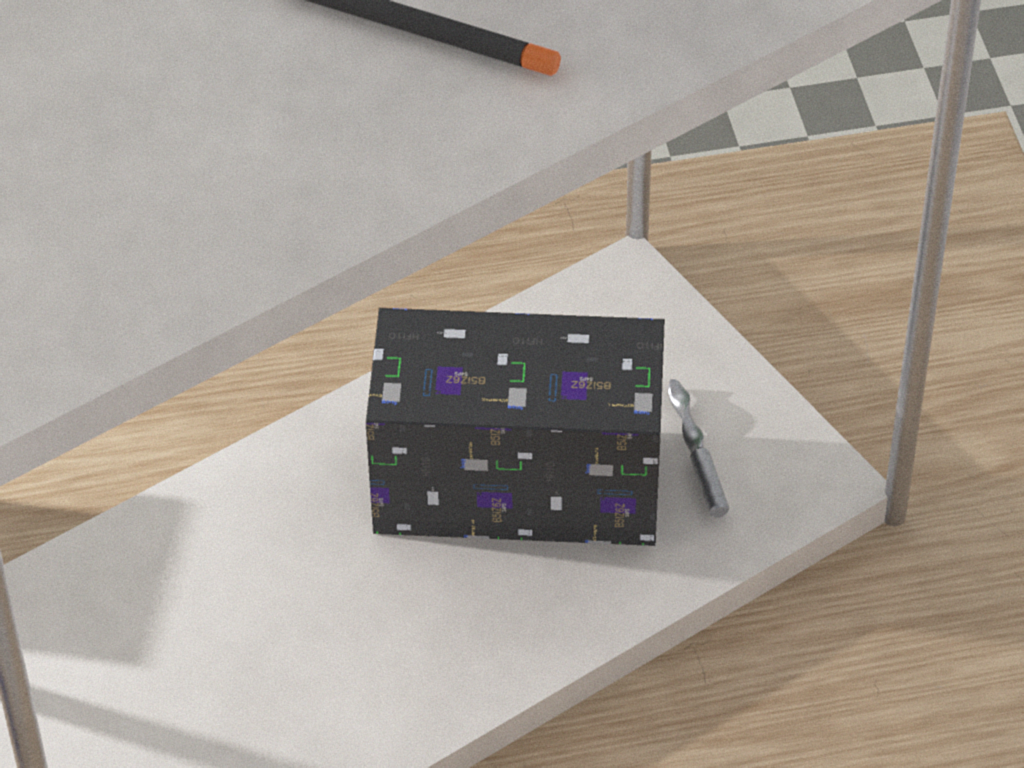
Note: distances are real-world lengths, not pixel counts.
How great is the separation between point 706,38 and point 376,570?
335 mm

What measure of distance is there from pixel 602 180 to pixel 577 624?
27.4 cm

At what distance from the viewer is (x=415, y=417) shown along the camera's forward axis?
1268mm

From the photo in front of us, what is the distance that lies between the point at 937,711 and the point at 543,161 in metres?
0.366

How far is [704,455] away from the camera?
4.398ft

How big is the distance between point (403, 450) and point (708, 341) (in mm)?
181

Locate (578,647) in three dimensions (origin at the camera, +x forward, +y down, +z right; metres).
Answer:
(1.286, 0.109, 0.028)

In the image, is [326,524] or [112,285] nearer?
[112,285]

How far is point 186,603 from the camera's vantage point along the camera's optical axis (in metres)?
1.303

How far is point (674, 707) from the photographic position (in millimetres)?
1288

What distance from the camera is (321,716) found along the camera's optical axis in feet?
4.151

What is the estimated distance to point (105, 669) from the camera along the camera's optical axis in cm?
128.1

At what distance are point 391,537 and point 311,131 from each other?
12.49 inches

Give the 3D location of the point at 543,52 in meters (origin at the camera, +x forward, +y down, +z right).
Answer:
(1.057, -0.113, 0.011)

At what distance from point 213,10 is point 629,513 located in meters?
0.325

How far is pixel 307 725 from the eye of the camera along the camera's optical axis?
4.142 feet

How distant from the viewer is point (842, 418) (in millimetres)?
1388

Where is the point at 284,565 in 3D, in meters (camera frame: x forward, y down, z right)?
(1.315, 0.077, -0.096)

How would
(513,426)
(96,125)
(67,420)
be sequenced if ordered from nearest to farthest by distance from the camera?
(67,420) → (96,125) → (513,426)

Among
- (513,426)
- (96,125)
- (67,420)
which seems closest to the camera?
(67,420)

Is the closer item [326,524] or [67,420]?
[67,420]

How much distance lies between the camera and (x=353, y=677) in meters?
1.278
